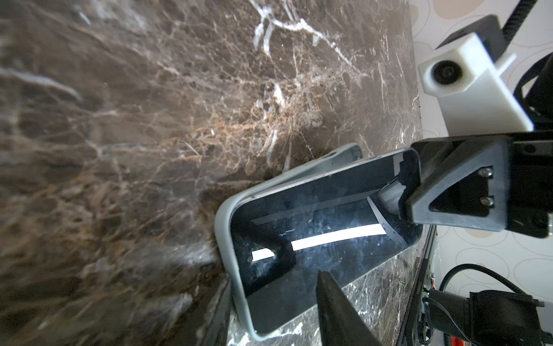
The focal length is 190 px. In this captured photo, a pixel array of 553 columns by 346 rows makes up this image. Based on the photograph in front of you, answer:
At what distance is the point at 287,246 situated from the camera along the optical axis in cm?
10.5

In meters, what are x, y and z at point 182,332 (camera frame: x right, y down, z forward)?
(-0.029, 0.047, 0.061)

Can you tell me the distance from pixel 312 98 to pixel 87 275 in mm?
160

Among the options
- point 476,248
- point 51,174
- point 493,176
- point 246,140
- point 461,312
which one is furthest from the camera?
point 476,248

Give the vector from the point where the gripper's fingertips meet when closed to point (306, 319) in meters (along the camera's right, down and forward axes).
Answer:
(0.024, 0.049, 0.048)

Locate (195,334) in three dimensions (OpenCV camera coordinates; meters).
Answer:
(-0.025, 0.047, 0.061)

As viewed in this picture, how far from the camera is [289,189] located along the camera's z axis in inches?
4.13

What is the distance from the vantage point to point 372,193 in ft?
0.431

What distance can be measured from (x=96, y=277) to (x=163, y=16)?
0.324 feet

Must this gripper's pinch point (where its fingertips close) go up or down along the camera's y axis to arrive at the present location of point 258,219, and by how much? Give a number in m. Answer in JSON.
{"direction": "up", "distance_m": 0.029}

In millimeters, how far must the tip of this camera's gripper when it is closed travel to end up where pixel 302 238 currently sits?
28

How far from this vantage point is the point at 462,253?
0.570 metres

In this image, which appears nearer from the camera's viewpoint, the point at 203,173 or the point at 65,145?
the point at 65,145

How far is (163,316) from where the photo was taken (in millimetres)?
79

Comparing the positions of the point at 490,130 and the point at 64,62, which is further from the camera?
the point at 490,130

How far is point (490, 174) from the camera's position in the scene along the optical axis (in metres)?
0.143

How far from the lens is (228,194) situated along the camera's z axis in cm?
10.3

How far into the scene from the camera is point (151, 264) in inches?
3.03

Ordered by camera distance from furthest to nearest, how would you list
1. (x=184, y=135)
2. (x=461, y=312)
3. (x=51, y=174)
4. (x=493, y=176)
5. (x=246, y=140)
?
(x=461, y=312) → (x=493, y=176) → (x=246, y=140) → (x=184, y=135) → (x=51, y=174)

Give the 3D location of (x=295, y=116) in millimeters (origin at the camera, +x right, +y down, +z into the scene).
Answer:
(16, -39, 144)

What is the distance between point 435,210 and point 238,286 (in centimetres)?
15.1

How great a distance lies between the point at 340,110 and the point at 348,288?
162 millimetres

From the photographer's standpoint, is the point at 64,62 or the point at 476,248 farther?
the point at 476,248

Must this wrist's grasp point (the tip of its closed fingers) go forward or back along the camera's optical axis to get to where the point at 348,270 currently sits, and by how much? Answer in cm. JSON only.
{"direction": "forward", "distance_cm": 3.3}

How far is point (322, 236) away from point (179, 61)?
0.112 metres

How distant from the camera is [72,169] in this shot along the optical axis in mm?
63

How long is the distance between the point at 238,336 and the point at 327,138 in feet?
0.481
